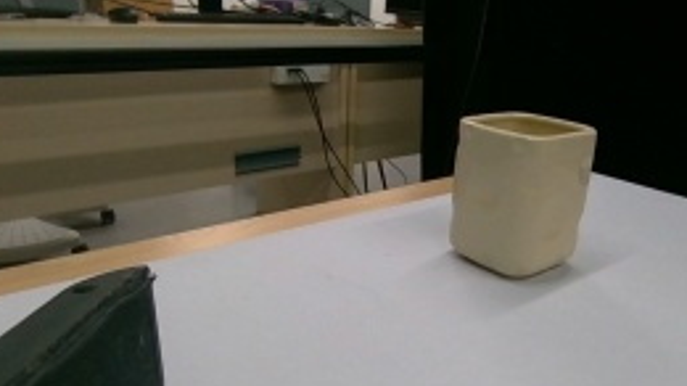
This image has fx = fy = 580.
Q1. To set a cup down right next to the cup, which side of the image should it go on, left or right?
A1. Right.

Q2. Suppose the lens faces south horizontally: is the cup more to the west or east of the image centre?
A2. West.

